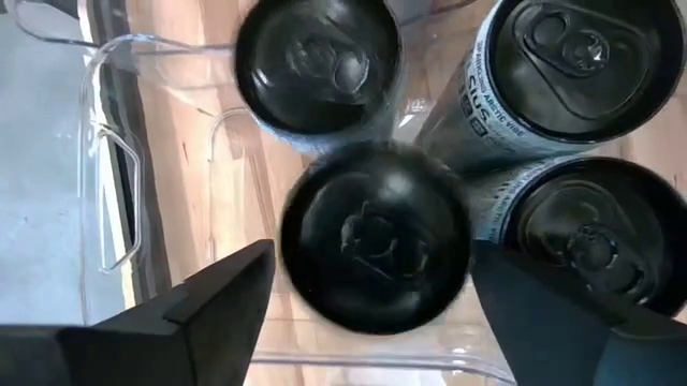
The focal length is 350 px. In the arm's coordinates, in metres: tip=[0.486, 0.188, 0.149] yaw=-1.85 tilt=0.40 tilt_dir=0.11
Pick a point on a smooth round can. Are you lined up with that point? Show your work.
Smooth round can: at (318, 60)
Going straight down, the gripper lands at: (378, 257)
Gap right in the picture ≈ -0.017 m
Gap up in the picture ≈ 0.059 m
Picture right, in the arm's axes = (cos(yaw), sin(yaw)) = (cos(-1.85), sin(-1.85)) = (-0.276, -0.961)
Picture up, in the arm's axes = (-sin(yaw), cos(yaw)) = (0.961, -0.276)
Move = gap right · picture right + gap up · picture up = -0.017 · (-0.276, -0.961) + 0.059 · (0.961, -0.276) = (0.061, 0.000) m
Goal = tip + move = (0.486, 0.188) + (0.061, 0.000) = (0.547, 0.188) m
Length of the move = √(0.061² + 0.000²) = 0.061 m
Lined up (within 0.02 m)? 0.061 ≥ 0.02, so no
